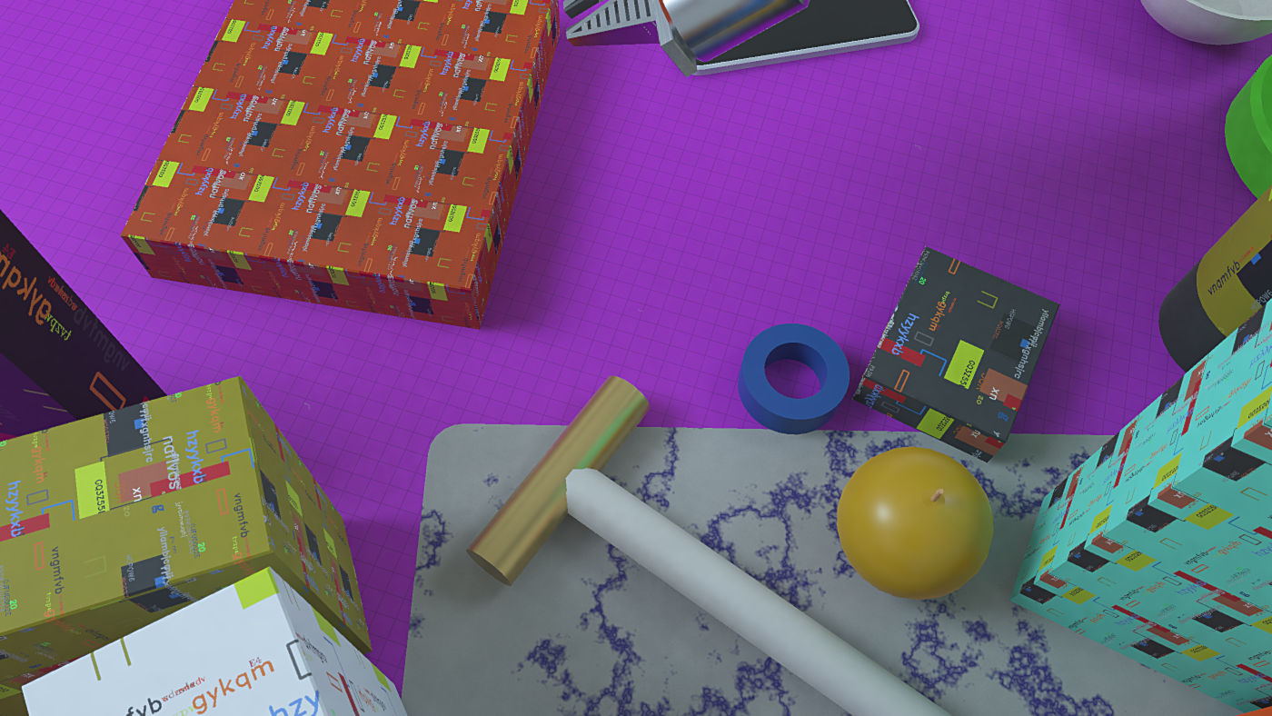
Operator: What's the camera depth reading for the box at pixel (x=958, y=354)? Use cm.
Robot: ~50.5cm
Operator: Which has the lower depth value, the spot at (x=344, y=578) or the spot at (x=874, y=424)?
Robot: The spot at (x=344, y=578)
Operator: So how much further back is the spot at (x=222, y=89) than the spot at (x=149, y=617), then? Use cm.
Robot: ~22.2cm
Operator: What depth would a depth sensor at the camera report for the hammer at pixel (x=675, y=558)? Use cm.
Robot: ~45.8cm
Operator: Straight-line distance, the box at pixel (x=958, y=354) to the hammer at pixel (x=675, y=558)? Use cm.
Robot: ~17.7cm
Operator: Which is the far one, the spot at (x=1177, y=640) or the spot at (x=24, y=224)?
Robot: The spot at (x=24, y=224)
